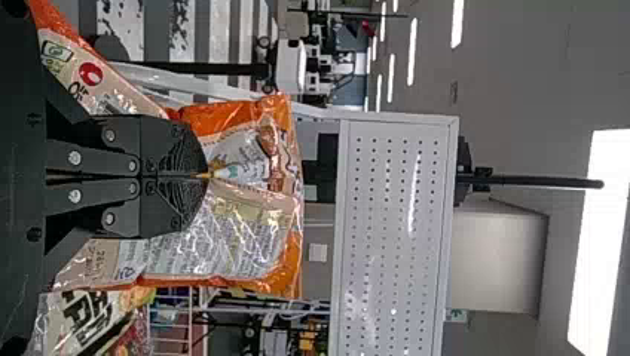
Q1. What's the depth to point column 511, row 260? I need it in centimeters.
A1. Approximately 219.2 cm.

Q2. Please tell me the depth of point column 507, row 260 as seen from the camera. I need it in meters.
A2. Approximately 2.196 m.

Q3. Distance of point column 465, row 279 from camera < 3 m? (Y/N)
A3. Y.

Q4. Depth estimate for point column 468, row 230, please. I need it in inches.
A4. Approximately 85.6 in.

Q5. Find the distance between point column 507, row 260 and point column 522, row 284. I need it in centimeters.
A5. Approximately 19.5 cm.

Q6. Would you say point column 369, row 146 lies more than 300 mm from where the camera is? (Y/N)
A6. Y.

